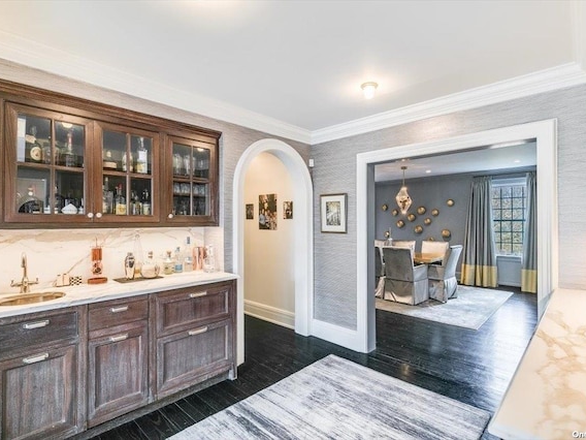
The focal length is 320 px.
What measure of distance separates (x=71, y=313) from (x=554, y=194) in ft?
11.6

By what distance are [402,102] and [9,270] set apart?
11.5 ft

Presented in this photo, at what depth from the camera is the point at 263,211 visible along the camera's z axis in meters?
4.83

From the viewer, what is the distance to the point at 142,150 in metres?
2.74

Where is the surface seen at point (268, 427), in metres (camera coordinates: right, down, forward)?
(-0.17, 1.49, 2.30)

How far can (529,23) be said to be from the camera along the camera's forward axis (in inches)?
72.0

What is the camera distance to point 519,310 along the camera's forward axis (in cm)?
517

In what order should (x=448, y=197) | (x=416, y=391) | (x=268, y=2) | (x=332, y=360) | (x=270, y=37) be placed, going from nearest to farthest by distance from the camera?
1. (x=268, y=2)
2. (x=270, y=37)
3. (x=416, y=391)
4. (x=332, y=360)
5. (x=448, y=197)

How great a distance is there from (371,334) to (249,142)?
8.49 feet

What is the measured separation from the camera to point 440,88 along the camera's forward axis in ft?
8.99

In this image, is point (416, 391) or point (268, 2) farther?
point (416, 391)

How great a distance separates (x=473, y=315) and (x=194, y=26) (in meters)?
5.19

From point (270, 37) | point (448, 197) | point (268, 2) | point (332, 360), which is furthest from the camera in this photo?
point (448, 197)

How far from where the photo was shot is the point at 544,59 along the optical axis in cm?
224

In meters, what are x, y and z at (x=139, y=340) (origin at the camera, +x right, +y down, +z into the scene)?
(-1.15, 0.91, 2.43)

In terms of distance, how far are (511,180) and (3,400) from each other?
27.7 ft

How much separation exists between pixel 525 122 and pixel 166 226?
315cm

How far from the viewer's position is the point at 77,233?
265 cm

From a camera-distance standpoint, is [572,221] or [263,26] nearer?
[263,26]

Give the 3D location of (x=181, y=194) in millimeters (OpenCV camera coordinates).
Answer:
(-1030, -233, 2966)

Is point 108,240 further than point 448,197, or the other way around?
point 448,197

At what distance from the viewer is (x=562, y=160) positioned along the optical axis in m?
2.38

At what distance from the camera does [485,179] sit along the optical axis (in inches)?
282
